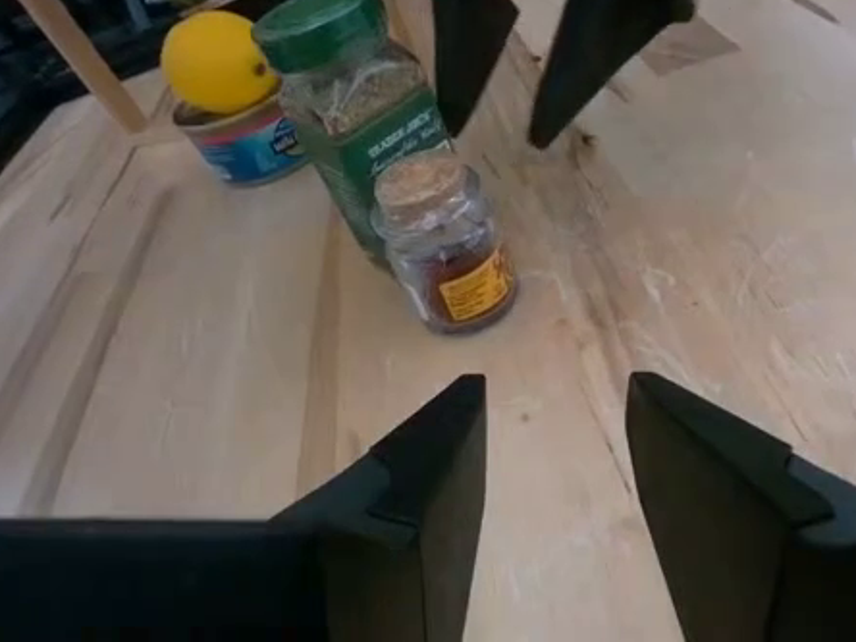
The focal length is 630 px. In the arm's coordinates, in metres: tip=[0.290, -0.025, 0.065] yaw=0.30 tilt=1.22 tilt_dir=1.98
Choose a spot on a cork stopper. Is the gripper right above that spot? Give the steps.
Cork stopper: pixel (419, 182)
Spot straight below the gripper: (613, 589)
Gap right in the image ≈ -0.036 m
Gap up in the image ≈ 0.110 m
Image right, in the arm's axes = (cos(yaw), sin(yaw)) = (cos(0.30), sin(0.30)) = (0.955, 0.296)
Image up, in the arm's axes = (-sin(yaw), cos(yaw)) = (-0.296, 0.955)
Move = gap right × image right + gap up × image up = -0.036 × (0.955, 0.296) + 0.110 × (-0.296, 0.955) = (-0.067, 0.094) m
Target = tip + move = (0.290, -0.025) + (-0.067, 0.094) = (0.223, 0.069) m
Distance to move = √((-0.067)² + 0.094²) = 0.115 m
Lined up (within 0.02 m)? 0.115 ≥ 0.02, so no
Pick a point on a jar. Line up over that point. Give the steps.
Jar: pixel (432, 218)
Spot straight below the gripper: (613, 589)
Gap right in the image ≈ -0.034 m
Gap up in the image ≈ 0.100 m
Image right, in the arm's axes = (cos(yaw), sin(yaw)) = (cos(0.30), sin(0.30)) = (0.955, 0.296)
Image up, in the arm's axes = (-sin(yaw), cos(yaw)) = (-0.296, 0.955)
Move = gap right × image right + gap up × image up = -0.034 × (0.955, 0.296) + 0.100 × (-0.296, 0.955) = (-0.062, 0.085) m
Target = tip + move = (0.290, -0.025) + (-0.062, 0.085) = (0.228, 0.060) m
Distance to move = √((-0.062)² + 0.085²) = 0.105 m
Lined up to begin with (within 0.02 m)? 0.105 ≥ 0.02, so no
